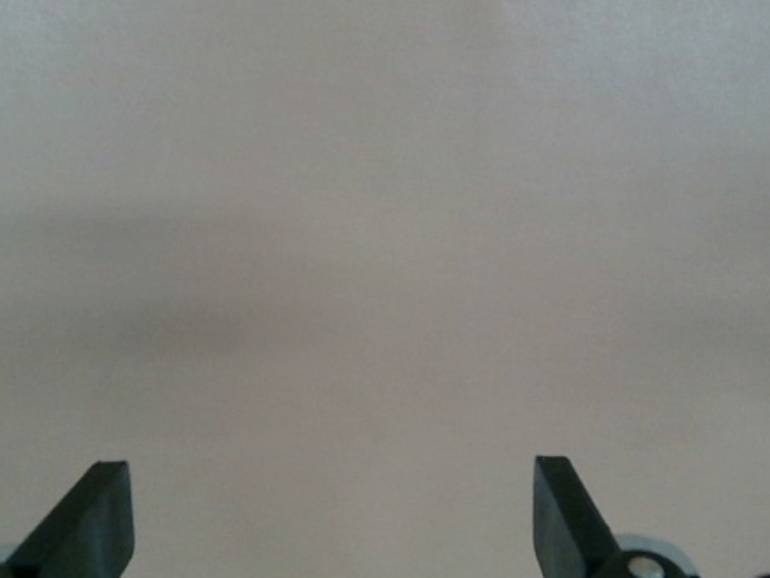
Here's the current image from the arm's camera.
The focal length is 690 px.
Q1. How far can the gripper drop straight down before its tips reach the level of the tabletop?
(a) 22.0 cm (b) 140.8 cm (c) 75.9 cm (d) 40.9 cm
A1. (d) 40.9 cm

